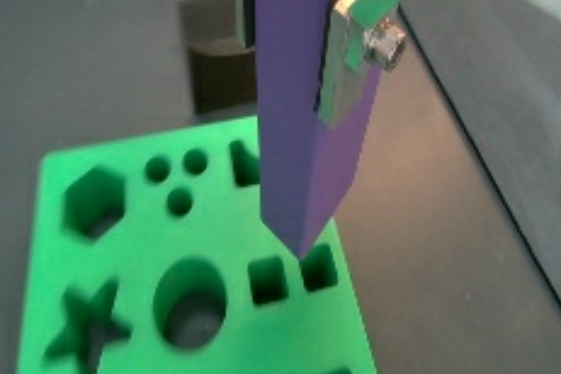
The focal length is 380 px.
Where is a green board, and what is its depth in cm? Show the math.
Location: (161, 309)
Endpoints: (27, 282), (350, 282)
Apparent size = 350 - 27 = 323 px
Actual size ≈ 23.4 cm
Depth = focal length × actual size / apparent size = 380 × 23.4 / 323 = 27.5 cm
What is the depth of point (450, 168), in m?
0.402
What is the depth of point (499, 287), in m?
0.343
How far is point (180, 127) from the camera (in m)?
0.405
